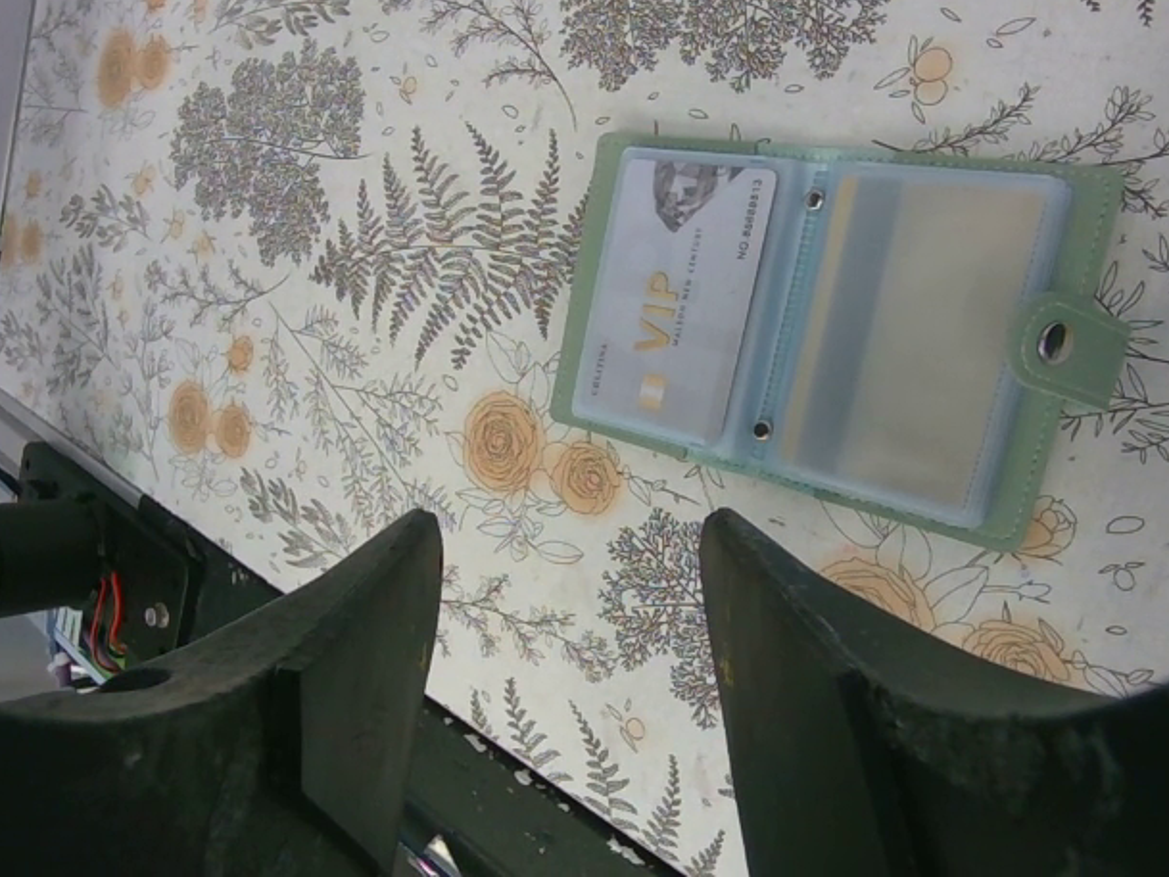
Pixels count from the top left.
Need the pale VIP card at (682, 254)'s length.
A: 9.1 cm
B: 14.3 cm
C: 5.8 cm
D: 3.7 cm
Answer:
A
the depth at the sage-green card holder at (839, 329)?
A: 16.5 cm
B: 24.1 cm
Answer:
B
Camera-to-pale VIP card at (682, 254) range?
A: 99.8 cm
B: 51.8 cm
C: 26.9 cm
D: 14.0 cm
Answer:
C
